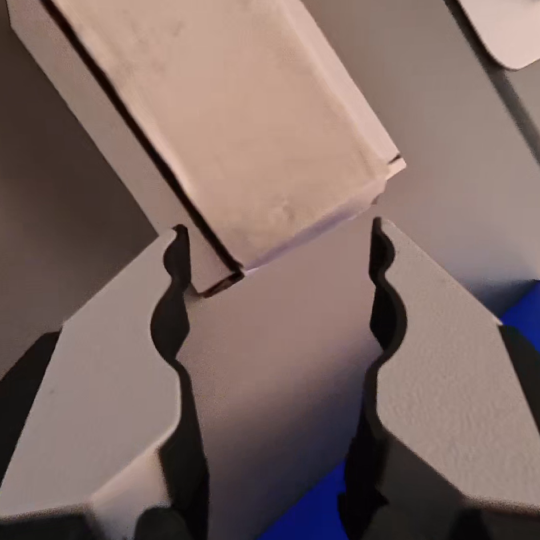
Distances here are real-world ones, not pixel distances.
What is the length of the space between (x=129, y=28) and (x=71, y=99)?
0.287ft

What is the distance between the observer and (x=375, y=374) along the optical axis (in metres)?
0.08

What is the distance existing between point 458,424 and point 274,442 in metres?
0.16

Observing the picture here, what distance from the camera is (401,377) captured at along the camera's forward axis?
0.08 m

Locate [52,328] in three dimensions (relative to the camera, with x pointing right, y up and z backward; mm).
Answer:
(-88, -24, -191)

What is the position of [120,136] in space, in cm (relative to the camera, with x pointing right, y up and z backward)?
(-5.5, 5.0, -17.4)

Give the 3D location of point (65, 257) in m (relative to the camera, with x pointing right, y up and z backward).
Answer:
(-0.086, 0.006, -0.199)

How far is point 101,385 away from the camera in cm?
8.1

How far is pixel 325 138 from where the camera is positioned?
0.13 metres

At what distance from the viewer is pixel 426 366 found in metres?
0.08

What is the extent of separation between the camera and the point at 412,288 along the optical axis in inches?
4.03

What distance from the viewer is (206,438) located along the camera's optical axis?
8.09 inches

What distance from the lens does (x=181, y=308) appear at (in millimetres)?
108

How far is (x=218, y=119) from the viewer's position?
128 millimetres
